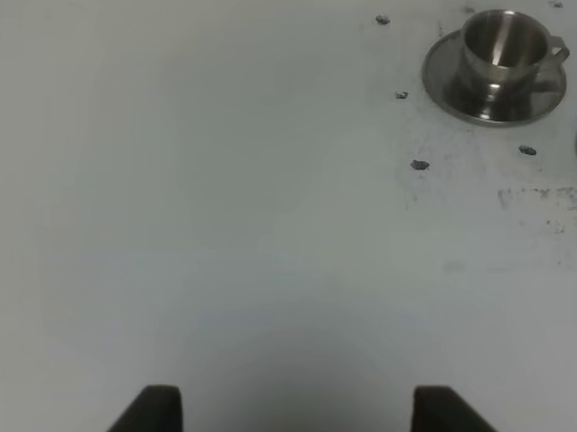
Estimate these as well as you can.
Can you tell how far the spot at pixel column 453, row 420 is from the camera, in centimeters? 10
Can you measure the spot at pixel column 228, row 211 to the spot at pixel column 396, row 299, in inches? 5
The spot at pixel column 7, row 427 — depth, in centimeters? 37
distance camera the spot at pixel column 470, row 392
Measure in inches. 15
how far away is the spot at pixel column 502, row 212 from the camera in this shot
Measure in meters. 0.45
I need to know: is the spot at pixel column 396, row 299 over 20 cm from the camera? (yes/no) Yes.
